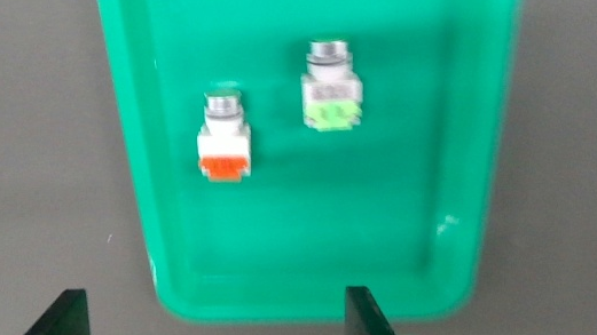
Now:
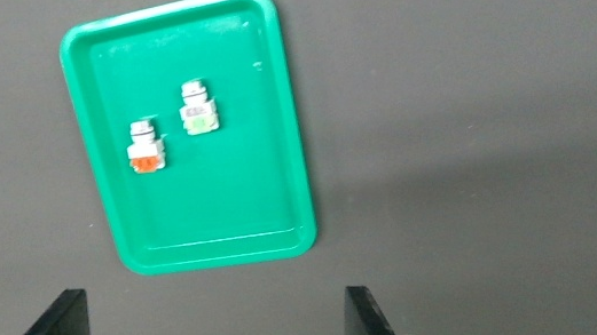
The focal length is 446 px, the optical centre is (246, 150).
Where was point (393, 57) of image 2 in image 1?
out of view
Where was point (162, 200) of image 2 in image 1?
[231, 216]
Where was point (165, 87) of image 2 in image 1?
[274, 40]
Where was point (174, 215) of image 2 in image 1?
[247, 239]
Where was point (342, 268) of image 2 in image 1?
[477, 332]
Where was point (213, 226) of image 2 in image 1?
[305, 261]
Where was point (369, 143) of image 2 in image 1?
[585, 173]
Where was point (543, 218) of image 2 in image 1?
out of view
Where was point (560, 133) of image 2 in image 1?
out of view
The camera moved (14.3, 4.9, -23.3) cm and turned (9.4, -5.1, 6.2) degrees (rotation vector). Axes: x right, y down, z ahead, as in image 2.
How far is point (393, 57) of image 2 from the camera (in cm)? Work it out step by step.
In image 1: out of view, so can't triangulate
Depth ≈ 51.2 cm
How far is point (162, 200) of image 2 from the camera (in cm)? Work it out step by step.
In image 1: (231, 216)
Lens distortion: small
Without the rotation = (231, 216) rotated by (-9.4, 5.1, -6.2) degrees = (283, 293)
Parallax in x = 283 - 162 = 121 px
Pixels from centre = 283 - 246 = 37 px
Depth = (focal length × move right - pixels from centre × move ahead) / parallax = (446 × 14.3 - 37 × (-23.3)) / 121 = (6377.8 - (-862.1)) / 121 = 7239.9 / 121 = 59.8 cm
